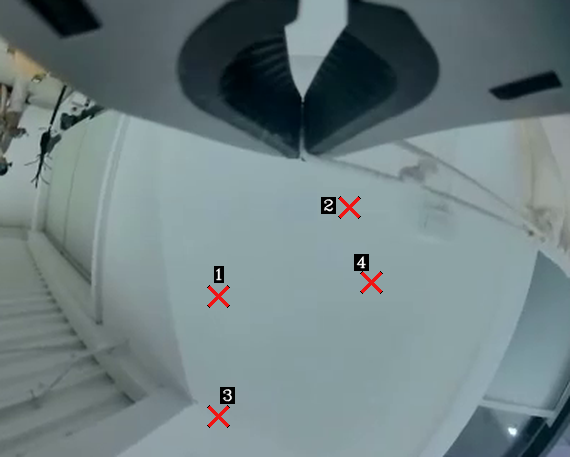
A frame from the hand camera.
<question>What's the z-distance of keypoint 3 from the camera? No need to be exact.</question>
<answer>Around 80 cm</answer>
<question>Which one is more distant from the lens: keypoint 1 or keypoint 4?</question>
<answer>Keypoint 1</answer>
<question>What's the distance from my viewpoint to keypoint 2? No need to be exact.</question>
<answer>Around 69 cm</answer>
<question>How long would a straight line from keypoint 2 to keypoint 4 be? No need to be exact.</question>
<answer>Around 25 cm</answer>
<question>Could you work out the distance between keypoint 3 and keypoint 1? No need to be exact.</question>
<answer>Around 64 cm</answer>
